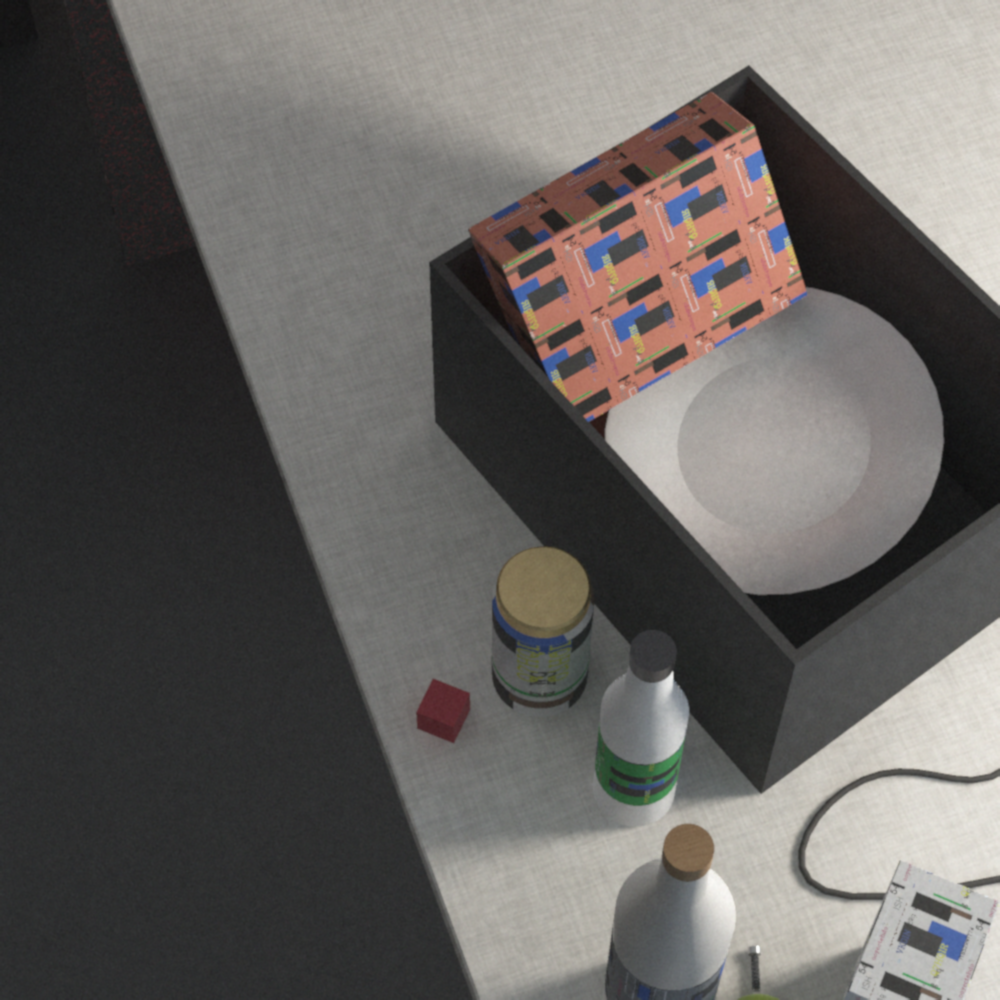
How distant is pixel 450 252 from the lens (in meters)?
1.687

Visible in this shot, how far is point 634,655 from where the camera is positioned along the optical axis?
151.8 centimetres

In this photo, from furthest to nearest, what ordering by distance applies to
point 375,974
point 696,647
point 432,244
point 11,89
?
point 11,89 → point 375,974 → point 432,244 → point 696,647

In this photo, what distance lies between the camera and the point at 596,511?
167.8 centimetres

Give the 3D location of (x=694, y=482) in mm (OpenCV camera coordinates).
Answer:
(144, -13, 1736)

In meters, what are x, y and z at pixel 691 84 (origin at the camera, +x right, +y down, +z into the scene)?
(0.167, -0.361, 2.044)

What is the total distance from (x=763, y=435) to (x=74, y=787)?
116.0cm

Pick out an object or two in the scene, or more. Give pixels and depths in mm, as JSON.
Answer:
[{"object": "bolt", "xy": [755, 966], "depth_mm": 1648}, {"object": "plate", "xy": [791, 444], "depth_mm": 1734}]

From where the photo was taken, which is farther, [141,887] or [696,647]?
[141,887]

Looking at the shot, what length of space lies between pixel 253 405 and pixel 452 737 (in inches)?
47.18

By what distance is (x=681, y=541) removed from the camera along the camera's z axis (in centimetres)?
157.4

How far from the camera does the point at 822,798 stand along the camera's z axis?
171.7 cm

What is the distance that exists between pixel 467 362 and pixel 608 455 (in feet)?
0.578

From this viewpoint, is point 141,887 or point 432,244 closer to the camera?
point 432,244

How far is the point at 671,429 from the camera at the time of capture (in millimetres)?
1753

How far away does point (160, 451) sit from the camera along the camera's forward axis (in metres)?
2.828

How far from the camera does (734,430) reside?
5.729 ft

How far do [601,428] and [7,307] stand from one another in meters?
1.285
